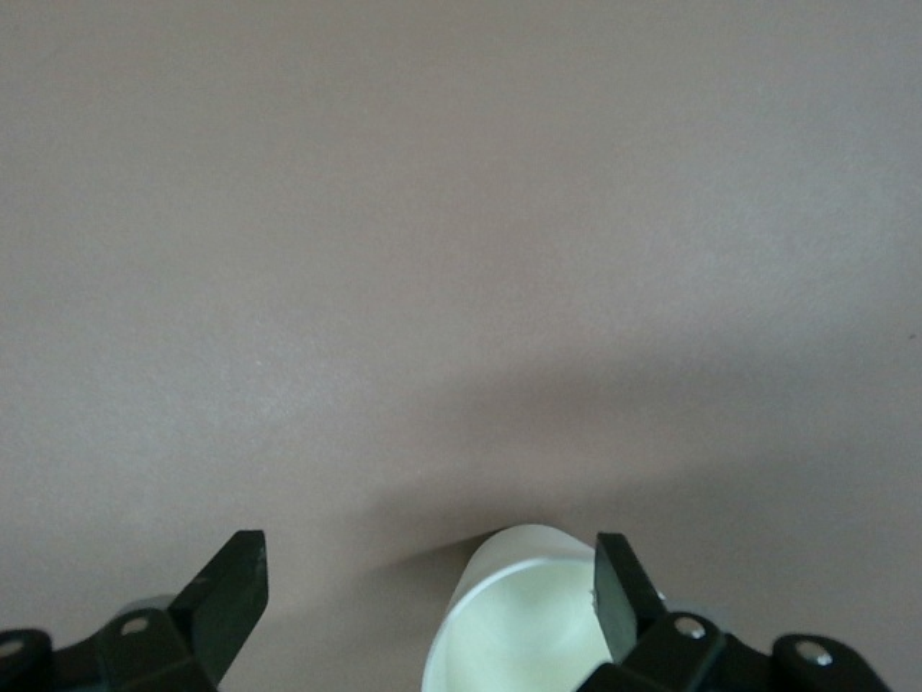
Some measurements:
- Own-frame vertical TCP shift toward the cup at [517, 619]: Down.
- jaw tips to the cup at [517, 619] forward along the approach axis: 6.1 cm.
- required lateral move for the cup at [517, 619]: Right.
